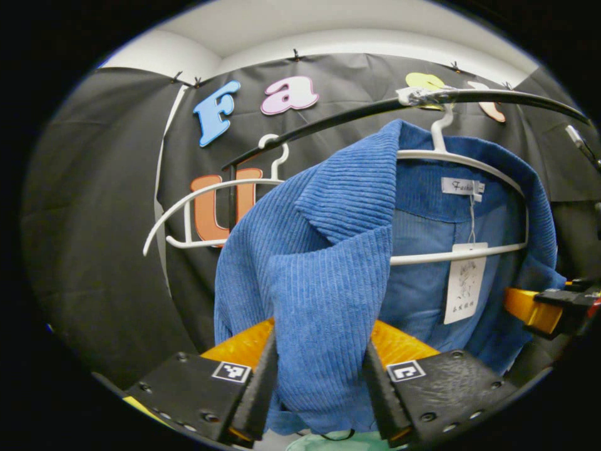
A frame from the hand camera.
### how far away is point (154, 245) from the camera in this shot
The estimated depth of point (154, 245) from the camera is 60 cm.

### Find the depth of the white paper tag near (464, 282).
In this image, the depth of the white paper tag near (464, 282) is roughly 14 cm.

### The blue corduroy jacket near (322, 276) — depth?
The blue corduroy jacket near (322, 276) lies at roughly 10 cm from the camera.

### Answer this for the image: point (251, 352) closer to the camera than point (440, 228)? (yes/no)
yes

